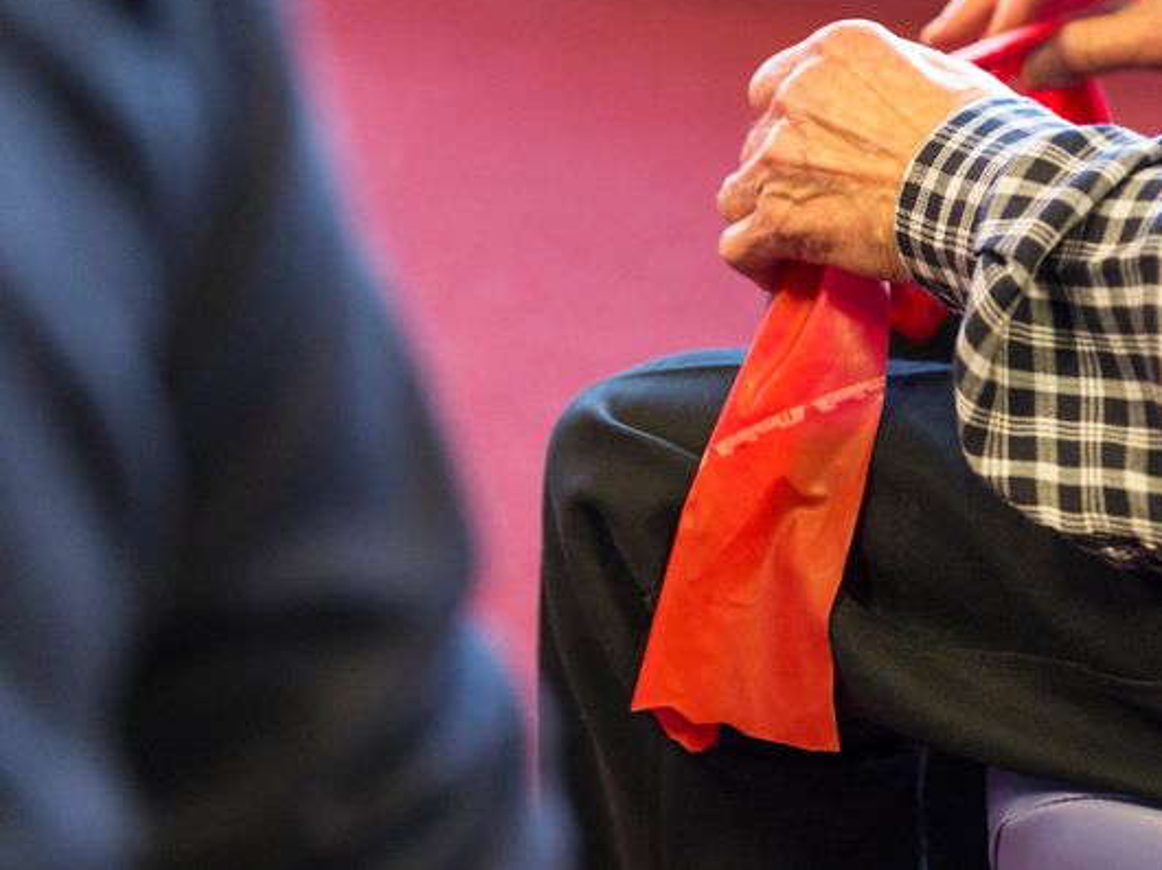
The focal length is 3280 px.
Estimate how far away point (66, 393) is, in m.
0.809
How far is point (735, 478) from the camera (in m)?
1.356
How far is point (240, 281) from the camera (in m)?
0.854
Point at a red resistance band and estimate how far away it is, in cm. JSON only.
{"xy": [792, 491], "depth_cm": 135.2}
